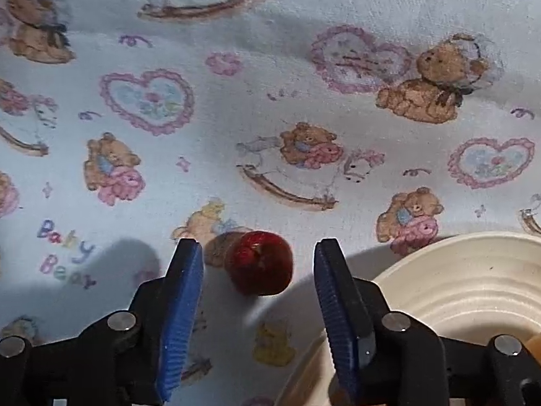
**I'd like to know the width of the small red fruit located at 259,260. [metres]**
Roughly 0.026 metres.

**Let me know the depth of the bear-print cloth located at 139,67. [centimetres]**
Roughly 11.9 centimetres from the viewpoint.

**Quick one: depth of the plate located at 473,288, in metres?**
It's about 0.133 metres away.

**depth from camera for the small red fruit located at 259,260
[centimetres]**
It's 13.6 centimetres away.

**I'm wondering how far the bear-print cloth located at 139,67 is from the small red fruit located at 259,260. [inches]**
roughly 3.1 inches

